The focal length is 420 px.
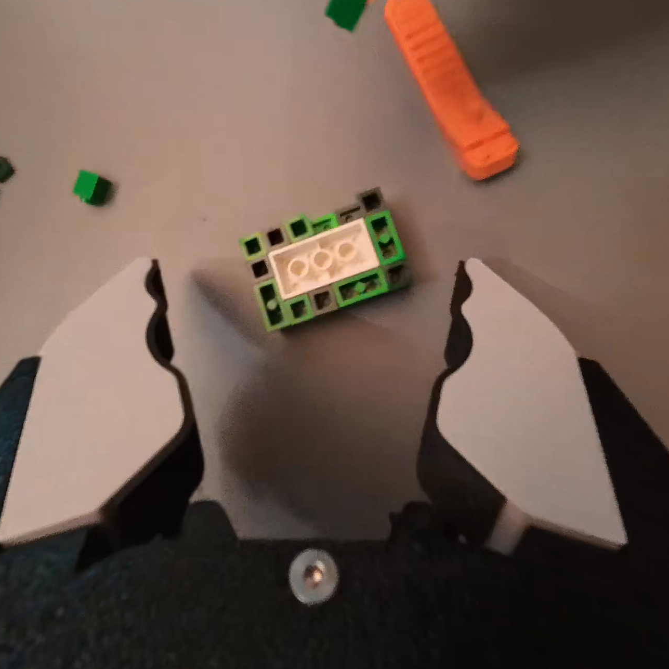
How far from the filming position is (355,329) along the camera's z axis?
0.15m

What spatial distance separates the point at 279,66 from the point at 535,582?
0.538ft

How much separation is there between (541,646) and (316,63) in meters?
0.17

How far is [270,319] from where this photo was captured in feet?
0.44

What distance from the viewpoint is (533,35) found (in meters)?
0.14

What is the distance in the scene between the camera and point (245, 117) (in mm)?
147

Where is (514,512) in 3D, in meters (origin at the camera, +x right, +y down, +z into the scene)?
(0.025, 0.025, 0.066)

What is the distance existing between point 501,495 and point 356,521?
0.09 meters

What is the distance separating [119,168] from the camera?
150mm

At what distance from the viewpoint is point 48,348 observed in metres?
0.09

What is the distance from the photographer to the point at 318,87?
5.69 inches

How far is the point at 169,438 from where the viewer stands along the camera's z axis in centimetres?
7.0

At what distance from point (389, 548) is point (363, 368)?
0.09m

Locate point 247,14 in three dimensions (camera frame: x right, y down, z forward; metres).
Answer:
(-0.034, -0.123, 0.145)

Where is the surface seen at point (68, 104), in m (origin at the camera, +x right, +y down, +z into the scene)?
(-0.107, -0.092, 0.151)

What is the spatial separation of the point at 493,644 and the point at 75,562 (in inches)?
1.99

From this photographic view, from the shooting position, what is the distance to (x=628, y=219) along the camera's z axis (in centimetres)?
14.1
